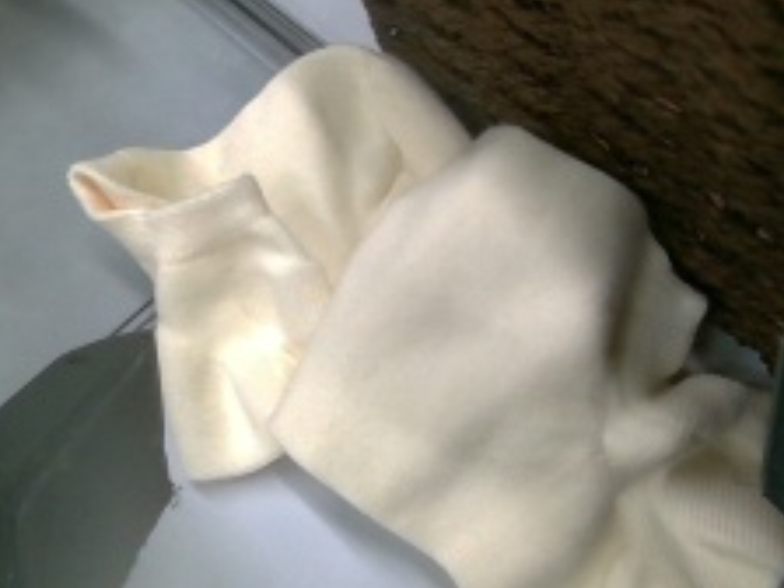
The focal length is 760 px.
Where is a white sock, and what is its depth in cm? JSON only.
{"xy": [495, 411], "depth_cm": 14.8}
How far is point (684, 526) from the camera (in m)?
0.158
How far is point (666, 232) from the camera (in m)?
0.162
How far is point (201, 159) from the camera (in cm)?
20.8
